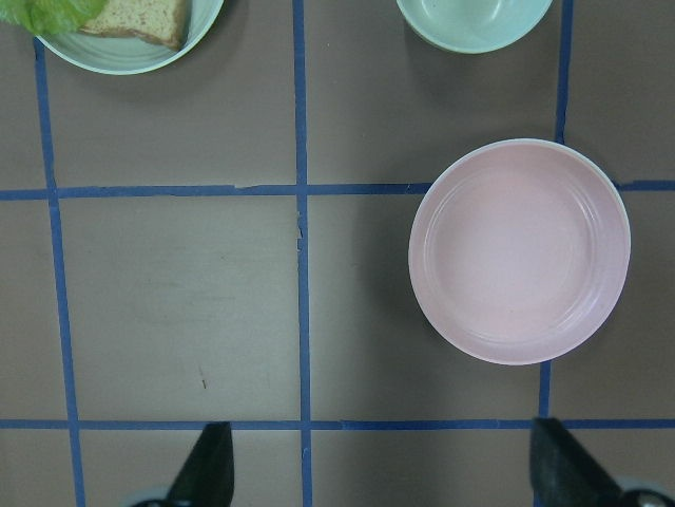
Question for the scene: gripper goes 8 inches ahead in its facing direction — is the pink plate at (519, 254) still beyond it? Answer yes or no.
yes

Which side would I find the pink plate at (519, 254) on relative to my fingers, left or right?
right

